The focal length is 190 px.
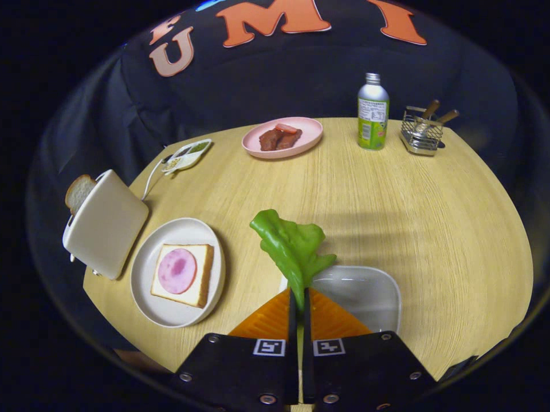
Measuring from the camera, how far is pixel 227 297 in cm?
21.9

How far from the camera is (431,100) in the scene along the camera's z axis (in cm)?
34.7

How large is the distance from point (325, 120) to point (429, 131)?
30.3 centimetres

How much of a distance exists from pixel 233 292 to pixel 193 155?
18.29 inches

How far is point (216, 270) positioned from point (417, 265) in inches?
10.51

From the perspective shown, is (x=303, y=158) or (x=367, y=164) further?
(x=303, y=158)

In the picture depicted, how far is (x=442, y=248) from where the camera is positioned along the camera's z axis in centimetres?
17.1

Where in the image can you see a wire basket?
(421, 135)

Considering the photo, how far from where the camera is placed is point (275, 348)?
0.193 ft

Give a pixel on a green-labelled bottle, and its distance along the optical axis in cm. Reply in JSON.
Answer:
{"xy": [373, 114], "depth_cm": 26.5}

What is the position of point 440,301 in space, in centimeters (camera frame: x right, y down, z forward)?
(19.4, 13.2, 12.9)

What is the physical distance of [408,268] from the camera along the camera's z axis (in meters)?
0.176

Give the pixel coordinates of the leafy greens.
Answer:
(291, 247)

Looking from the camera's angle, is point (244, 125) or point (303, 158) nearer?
point (303, 158)

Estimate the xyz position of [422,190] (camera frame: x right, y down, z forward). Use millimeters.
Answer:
(240, -32, 239)

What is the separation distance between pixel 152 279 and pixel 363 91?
52.5 centimetres

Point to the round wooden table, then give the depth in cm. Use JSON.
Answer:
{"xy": [416, 229], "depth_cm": 20.4}

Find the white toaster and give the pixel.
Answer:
[105,223]

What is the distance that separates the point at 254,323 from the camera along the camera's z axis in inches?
3.57

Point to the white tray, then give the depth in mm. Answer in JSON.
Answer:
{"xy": [373, 294], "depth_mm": 166}

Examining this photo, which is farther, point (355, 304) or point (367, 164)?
point (367, 164)

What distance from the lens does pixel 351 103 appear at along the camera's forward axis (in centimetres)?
49.4

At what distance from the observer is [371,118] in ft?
0.894
